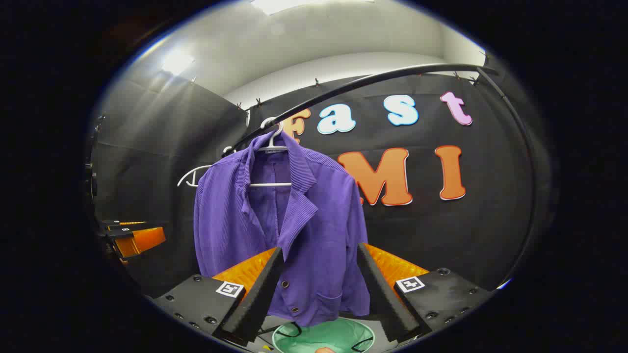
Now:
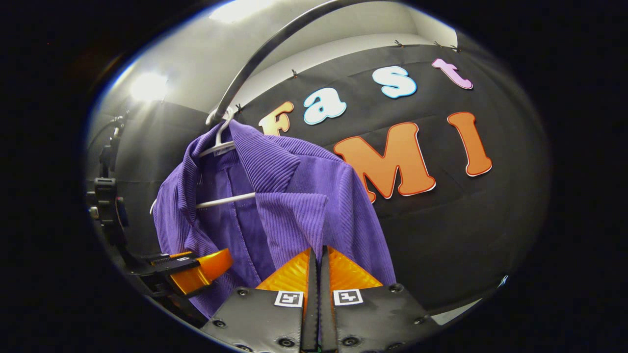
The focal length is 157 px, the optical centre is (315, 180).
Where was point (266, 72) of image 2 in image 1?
[289, 71]
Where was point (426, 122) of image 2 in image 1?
[416, 150]
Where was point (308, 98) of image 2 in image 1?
[324, 109]
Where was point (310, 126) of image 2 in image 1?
[321, 135]
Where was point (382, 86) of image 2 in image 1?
[389, 113]
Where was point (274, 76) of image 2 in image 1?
[297, 79]
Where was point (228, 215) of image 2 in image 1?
[269, 195]
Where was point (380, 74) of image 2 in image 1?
[391, 101]
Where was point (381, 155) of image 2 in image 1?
[374, 170]
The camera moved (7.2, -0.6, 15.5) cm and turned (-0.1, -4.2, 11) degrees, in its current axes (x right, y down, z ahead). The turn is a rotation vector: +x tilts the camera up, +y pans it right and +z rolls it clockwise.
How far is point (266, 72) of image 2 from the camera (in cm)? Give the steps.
Same point in image 1: (289, 71)
Lens distortion: too large to triangulate
Estimated depth ≈ 145.2 cm
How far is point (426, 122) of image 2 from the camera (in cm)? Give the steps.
Same point in image 1: (416, 150)
Lens distortion: too large to triangulate
Estimated depth ≈ 52.2 cm
